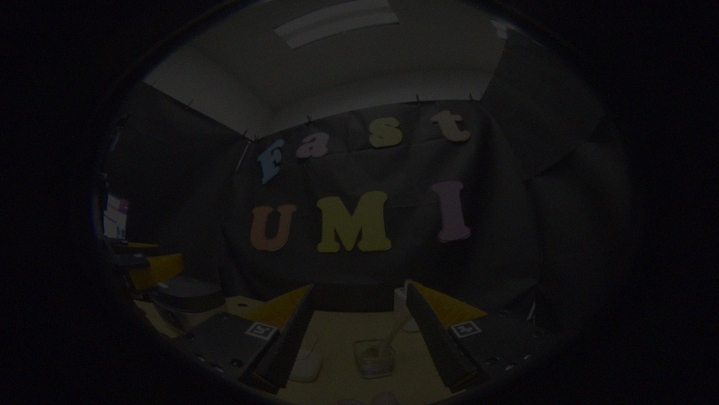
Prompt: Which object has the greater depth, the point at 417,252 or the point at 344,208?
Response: the point at 344,208

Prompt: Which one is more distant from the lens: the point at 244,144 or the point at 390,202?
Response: the point at 244,144

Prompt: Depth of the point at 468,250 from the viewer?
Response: ~68 centimetres

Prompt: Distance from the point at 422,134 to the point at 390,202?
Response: ~53 centimetres

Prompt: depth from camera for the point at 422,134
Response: ~92 centimetres

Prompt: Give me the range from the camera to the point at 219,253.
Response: ~100 centimetres

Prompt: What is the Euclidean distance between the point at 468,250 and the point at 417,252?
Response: ~23 centimetres

